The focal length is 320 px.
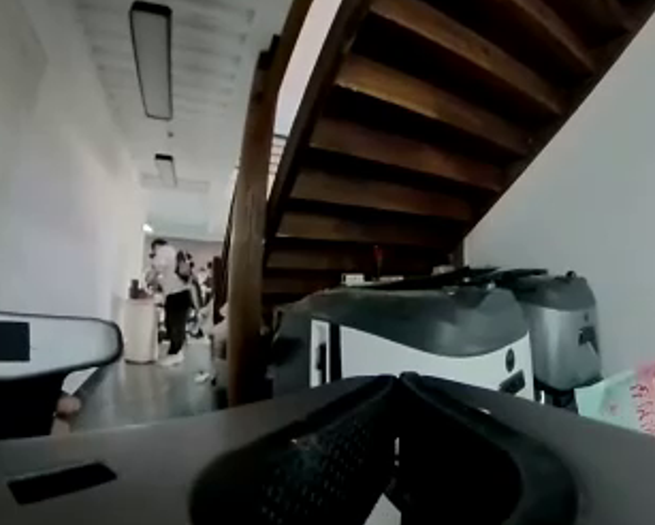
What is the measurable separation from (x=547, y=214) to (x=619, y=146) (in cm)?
55.2

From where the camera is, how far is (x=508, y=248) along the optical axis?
1.80 m

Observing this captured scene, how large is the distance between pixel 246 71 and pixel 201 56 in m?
0.37

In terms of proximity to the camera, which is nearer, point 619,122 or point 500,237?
point 619,122

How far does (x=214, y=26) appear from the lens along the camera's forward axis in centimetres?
186.8

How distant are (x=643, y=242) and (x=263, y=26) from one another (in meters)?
2.32

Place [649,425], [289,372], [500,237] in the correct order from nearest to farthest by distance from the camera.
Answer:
[649,425]
[289,372]
[500,237]

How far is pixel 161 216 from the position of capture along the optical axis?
17.778 ft

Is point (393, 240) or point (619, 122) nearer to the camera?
point (619, 122)

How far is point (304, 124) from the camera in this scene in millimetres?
1220

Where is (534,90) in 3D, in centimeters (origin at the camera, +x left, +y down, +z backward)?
(-97.1, -81.4, -119.8)

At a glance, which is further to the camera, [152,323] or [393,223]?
[152,323]

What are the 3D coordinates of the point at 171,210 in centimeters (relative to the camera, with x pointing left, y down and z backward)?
(270.3, -83.2, -546.3)

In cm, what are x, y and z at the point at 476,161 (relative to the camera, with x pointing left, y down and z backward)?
(-84.7, -57.4, -165.3)

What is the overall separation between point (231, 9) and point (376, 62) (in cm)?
129.8

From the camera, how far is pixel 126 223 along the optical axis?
4.50m

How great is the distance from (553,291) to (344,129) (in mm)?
1108

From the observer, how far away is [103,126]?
2924 mm

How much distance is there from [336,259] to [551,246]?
4.362 ft

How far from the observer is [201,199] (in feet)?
18.34

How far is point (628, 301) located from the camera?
45.28 inches

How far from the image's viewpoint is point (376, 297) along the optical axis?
0.78m

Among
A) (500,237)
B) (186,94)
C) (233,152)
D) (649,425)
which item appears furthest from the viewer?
(233,152)
